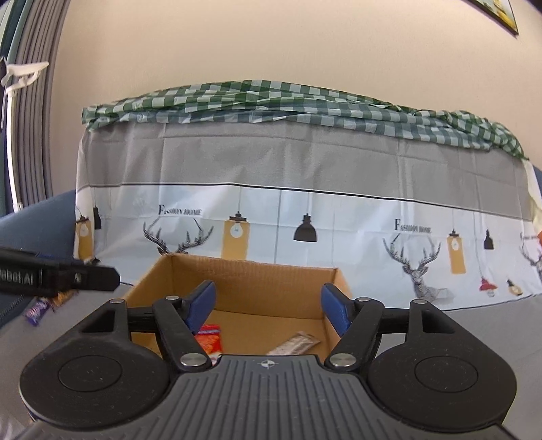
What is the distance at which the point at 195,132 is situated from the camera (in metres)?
0.600

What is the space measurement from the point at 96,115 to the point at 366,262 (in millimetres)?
831

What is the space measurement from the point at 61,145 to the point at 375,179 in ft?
3.855

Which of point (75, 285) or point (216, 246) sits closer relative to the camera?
point (75, 285)

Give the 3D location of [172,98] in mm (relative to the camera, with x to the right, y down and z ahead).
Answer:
(-246, -331, 561)

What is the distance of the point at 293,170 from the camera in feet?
1.997

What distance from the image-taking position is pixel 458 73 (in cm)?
64.7

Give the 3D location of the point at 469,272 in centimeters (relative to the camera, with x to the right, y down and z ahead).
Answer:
(57.2, 13.0, 54.5)

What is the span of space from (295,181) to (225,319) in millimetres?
366

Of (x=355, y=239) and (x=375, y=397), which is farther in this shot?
(x=355, y=239)

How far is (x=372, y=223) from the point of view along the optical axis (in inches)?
23.70

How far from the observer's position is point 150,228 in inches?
23.54

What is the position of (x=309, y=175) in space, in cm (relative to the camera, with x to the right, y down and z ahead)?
(10.1, -12.5, 60.9)

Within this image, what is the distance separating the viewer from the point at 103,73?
685 millimetres

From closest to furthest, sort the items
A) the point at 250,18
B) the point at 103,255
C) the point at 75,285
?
the point at 75,285 → the point at 103,255 → the point at 250,18

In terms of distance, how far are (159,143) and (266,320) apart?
51.3 centimetres

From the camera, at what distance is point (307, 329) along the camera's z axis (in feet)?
1.269

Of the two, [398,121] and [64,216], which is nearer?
[64,216]

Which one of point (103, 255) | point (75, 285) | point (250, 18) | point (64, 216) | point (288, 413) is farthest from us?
point (250, 18)

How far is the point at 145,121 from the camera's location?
1.902 feet

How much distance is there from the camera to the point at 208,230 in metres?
0.604

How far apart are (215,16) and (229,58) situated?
197mm

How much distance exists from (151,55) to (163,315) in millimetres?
956
